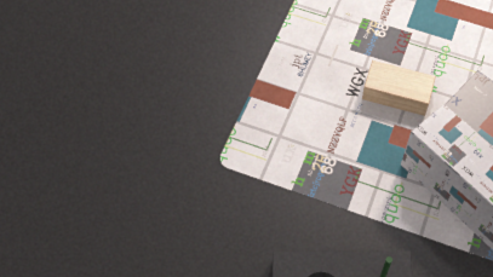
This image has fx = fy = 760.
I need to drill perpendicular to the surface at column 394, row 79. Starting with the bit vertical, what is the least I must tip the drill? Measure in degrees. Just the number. 0
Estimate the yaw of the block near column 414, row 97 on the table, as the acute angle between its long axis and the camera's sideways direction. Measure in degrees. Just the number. 19
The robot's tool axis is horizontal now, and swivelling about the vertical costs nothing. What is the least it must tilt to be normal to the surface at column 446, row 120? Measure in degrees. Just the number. 90
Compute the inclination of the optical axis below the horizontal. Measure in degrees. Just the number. 62
